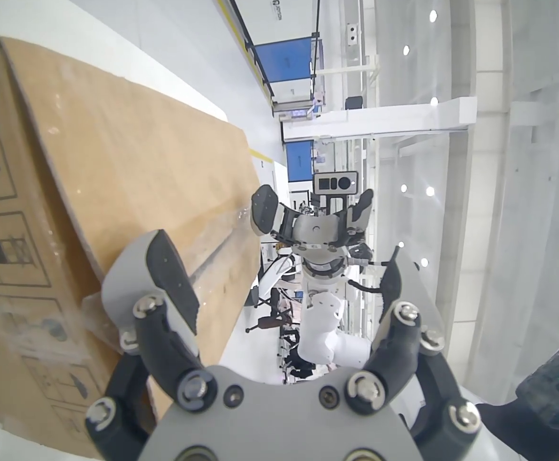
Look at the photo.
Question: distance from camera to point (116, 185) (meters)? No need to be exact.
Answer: 0.11 meters

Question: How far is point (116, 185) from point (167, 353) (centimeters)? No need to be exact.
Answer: 9 centimeters

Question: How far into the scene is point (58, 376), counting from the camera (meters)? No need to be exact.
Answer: 0.11 meters

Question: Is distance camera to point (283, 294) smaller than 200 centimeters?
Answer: no

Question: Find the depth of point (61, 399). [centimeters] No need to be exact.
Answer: 11 centimeters

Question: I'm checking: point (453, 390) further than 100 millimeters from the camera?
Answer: no

